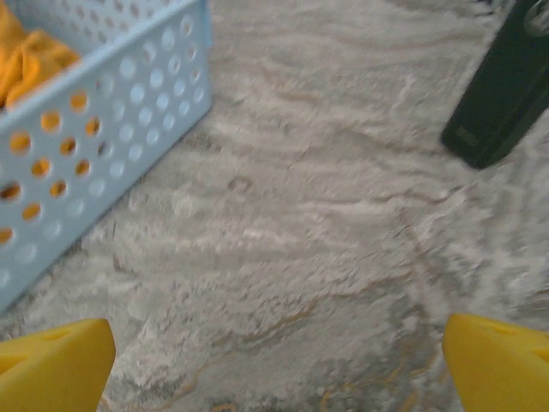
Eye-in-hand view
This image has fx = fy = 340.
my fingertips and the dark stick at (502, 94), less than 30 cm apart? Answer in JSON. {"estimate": true}
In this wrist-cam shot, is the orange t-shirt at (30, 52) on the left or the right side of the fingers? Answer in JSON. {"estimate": "left"}
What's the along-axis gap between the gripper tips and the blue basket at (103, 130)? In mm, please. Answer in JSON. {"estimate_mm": 93}
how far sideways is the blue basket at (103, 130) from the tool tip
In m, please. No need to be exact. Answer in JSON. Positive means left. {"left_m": 0.08}
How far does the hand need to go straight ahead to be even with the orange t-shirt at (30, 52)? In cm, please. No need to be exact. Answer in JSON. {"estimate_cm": 14}
